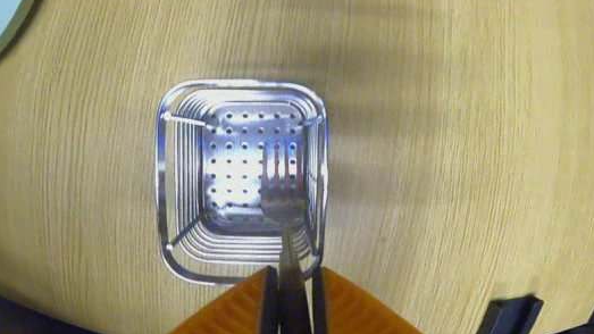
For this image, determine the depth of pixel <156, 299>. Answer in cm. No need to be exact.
28 centimeters

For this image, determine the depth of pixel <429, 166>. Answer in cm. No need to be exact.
27 centimeters

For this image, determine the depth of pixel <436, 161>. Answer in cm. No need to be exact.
27 centimeters

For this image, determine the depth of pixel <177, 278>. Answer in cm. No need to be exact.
28 centimeters

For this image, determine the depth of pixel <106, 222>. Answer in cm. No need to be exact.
27 centimeters

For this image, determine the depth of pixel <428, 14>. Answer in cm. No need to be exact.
26 centimeters

